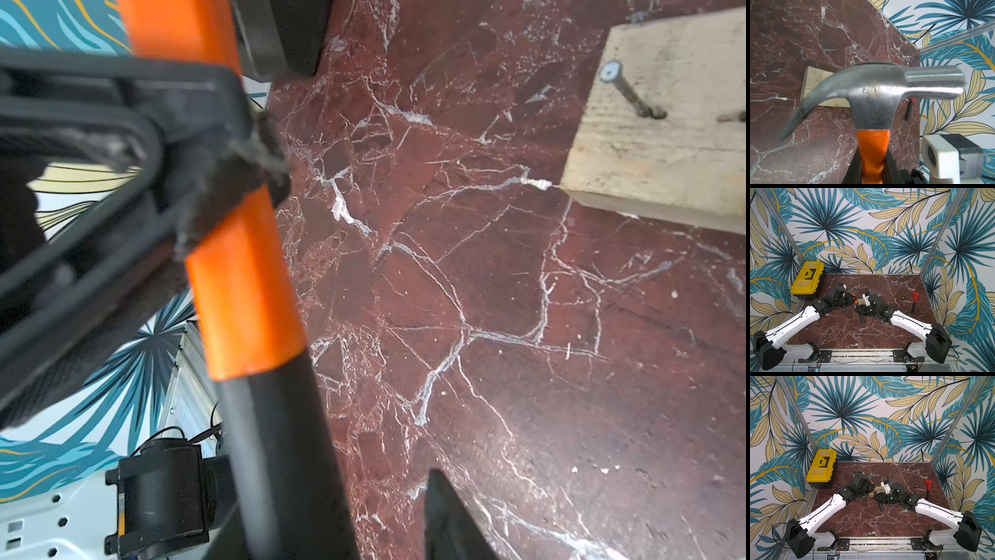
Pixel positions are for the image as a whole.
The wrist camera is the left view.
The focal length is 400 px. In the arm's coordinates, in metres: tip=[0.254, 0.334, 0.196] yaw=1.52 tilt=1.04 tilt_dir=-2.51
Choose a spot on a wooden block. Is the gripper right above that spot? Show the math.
Wooden block: at (744, 149)
Spot straight below the gripper: (597, 431)
Error right in the image ≈ 0.081 m
Error up in the image ≈ 0.108 m
Image right, in the arm's axes = (cos(yaw), sin(yaw)) = (cos(1.52), sin(1.52)) = (0.051, 0.999)
Image up, in the arm's axes = (-sin(yaw), cos(yaw)) = (-0.999, 0.051)
Move = error right · image right + error up · image up = 0.081 · (0.051, 0.999) + 0.108 · (-0.999, 0.051) = (-0.104, 0.086) m
Goal = tip + move = (0.254, 0.334) + (-0.104, 0.086) = (0.150, 0.420) m
Distance to move = √((-0.104)² + 0.086²) = 0.135 m
Lined up (within 0.02 m)? 0.135 ≥ 0.02, so no
